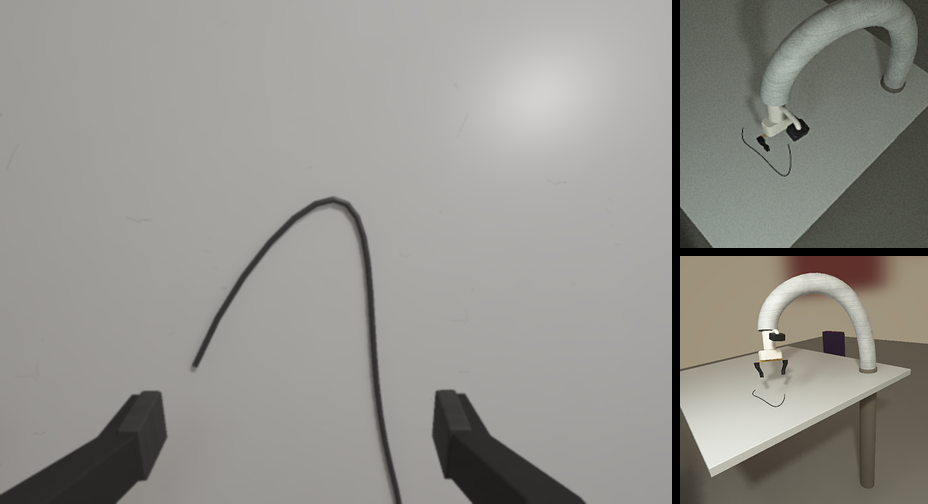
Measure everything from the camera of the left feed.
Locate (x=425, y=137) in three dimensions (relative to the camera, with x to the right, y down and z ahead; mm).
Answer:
(47, -60, 251)

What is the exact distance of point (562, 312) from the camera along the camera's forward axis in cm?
27.3

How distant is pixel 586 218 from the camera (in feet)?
0.884

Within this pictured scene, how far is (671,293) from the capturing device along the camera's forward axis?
0.927ft

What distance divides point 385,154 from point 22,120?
172 millimetres

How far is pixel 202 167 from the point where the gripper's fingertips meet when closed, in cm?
13.7

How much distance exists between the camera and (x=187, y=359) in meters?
0.245

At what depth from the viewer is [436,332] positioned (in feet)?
0.864

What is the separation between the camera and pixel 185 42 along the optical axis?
23.0cm

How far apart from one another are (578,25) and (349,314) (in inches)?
7.72

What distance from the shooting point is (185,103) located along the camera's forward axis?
0.232 m

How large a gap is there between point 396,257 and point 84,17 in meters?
0.187

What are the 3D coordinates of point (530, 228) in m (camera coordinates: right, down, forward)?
(0.106, -0.013, 0.265)

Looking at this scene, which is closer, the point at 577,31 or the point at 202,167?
the point at 202,167

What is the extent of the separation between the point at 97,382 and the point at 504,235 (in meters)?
0.224

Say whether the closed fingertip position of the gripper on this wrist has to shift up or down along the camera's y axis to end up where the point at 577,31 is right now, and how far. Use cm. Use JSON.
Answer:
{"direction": "up", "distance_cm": 16.8}

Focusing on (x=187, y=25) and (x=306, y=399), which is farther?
(x=306, y=399)

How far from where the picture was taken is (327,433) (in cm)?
26.0

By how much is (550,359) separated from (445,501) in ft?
0.328

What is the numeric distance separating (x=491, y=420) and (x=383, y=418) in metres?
0.065

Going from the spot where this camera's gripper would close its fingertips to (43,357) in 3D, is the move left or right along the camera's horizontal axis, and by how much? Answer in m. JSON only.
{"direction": "left", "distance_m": 0.130}

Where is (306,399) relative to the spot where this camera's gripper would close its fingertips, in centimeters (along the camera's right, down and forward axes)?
(-0.4, 2.8, 10.6)

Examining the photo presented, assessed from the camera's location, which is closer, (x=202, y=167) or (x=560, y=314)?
(x=202, y=167)

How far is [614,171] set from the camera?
26.9cm

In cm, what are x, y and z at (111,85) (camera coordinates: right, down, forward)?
(-10.5, -7.8, 22.7)
